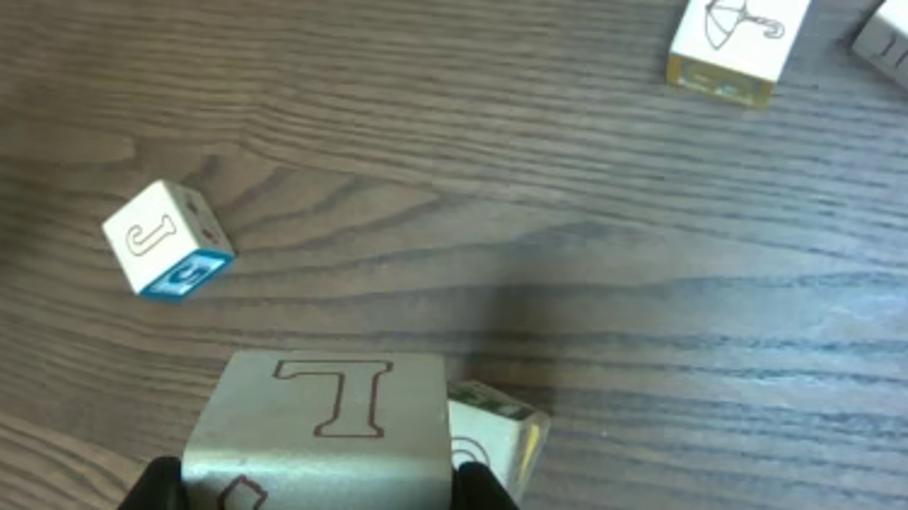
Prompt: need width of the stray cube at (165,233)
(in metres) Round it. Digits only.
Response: 0.04

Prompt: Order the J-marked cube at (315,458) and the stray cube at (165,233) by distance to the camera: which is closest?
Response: J-marked cube

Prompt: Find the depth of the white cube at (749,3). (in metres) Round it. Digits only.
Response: 0.22

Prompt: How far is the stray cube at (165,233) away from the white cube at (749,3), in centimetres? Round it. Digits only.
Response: 19

